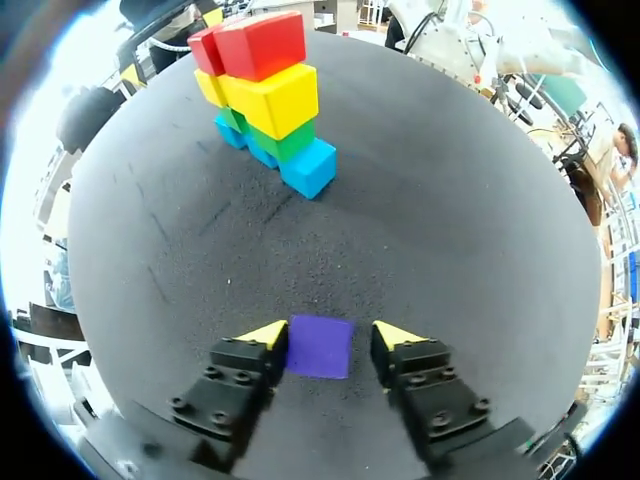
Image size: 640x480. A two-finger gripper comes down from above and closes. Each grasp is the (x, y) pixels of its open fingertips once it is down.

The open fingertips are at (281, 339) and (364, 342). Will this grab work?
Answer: Yes

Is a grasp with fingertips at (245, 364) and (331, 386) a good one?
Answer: No

